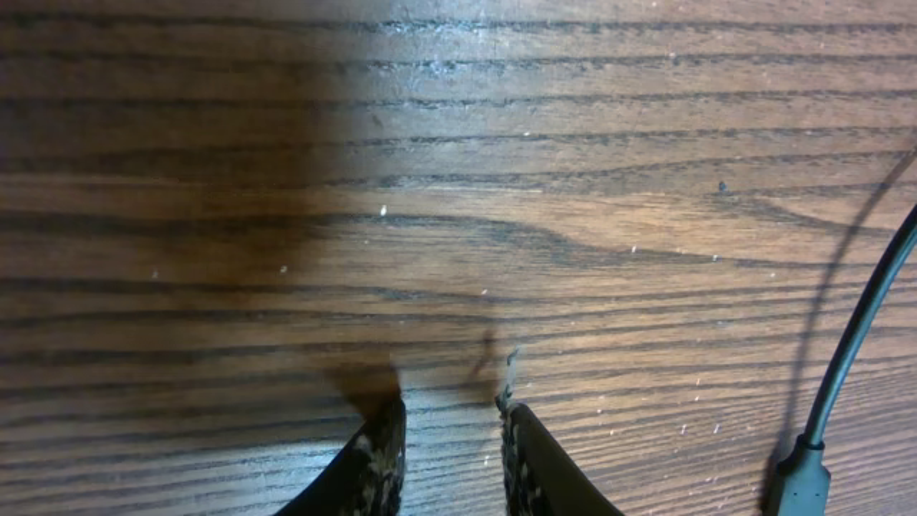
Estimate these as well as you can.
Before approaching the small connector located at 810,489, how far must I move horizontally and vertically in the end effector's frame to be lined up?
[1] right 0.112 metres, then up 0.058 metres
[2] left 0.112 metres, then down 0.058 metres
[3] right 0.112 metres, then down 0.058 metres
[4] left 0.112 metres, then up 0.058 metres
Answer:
3
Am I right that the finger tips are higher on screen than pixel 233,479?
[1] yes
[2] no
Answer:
1
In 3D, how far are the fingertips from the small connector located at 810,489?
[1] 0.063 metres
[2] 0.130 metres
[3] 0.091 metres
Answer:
2
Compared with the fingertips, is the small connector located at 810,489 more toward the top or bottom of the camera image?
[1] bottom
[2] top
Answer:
1
